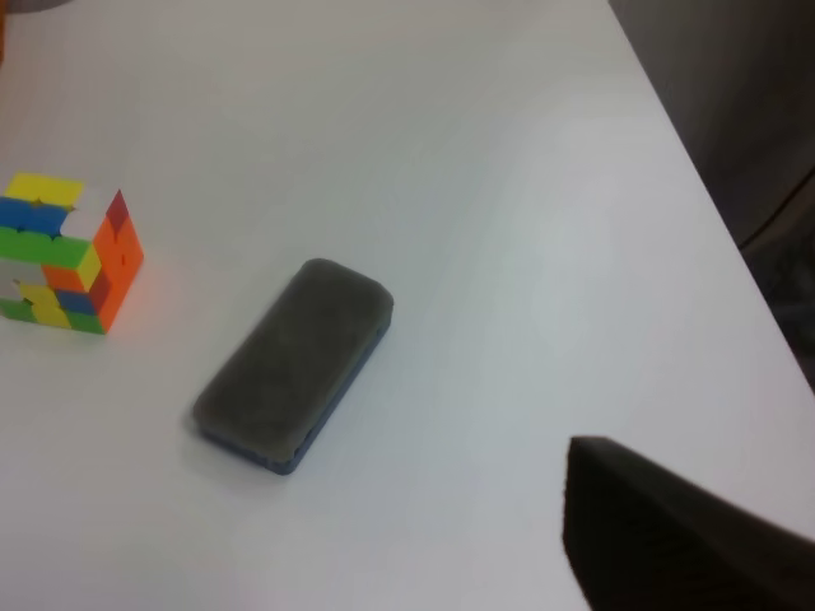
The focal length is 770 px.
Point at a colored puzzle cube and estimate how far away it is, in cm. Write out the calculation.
Location: (71, 257)
Edges: (55, 325), (79, 183)
Span in the image = sqrt((79 - 55)**2 + (325 - 183)**2) = 144 px
Real span ~ 7.1 cm
Depth = focal length * real span / span in the image = 770 * 7.1 / 144 = 38.0 cm
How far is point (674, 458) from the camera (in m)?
0.392
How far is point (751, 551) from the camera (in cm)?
8.3
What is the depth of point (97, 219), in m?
0.369
